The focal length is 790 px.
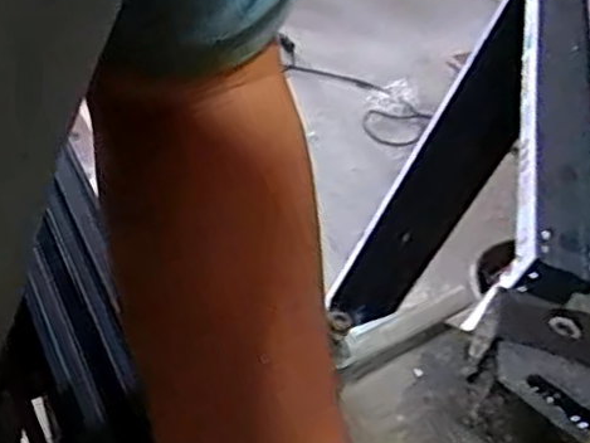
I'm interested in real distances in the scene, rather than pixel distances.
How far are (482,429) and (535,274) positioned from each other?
0.267 m

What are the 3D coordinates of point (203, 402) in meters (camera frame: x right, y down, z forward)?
(-0.039, 0.074, 0.326)

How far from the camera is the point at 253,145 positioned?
0.338 meters

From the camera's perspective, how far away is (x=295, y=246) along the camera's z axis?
1.108ft

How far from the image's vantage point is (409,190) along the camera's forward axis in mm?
1641

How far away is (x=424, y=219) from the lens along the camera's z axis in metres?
1.613

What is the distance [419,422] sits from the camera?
1.641 feet

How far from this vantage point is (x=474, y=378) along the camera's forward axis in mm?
512

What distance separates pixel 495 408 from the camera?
48.2cm

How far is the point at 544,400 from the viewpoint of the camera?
0.476 meters

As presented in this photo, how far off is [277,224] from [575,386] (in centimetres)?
23.8

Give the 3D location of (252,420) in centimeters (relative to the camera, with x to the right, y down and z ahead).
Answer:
(-1.8, 7.8, 31.4)

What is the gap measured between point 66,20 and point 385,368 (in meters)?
0.362

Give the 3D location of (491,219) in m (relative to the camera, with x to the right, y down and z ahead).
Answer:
(0.407, -0.006, 1.793)

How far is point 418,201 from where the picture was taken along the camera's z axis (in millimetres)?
1619
